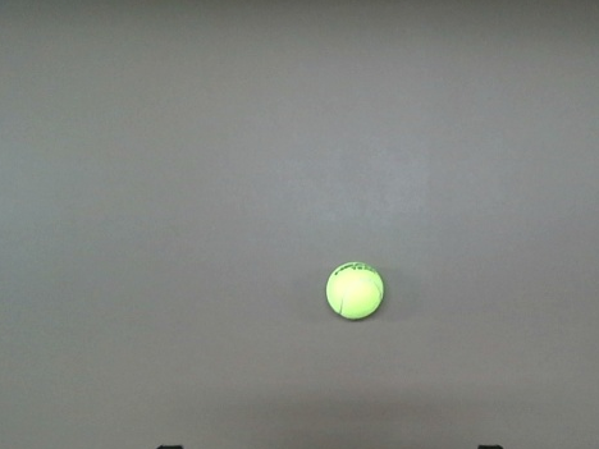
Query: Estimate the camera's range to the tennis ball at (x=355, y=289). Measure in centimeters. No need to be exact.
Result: Roughly 56 cm.
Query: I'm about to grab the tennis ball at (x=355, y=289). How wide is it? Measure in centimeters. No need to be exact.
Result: Roughly 6 cm.
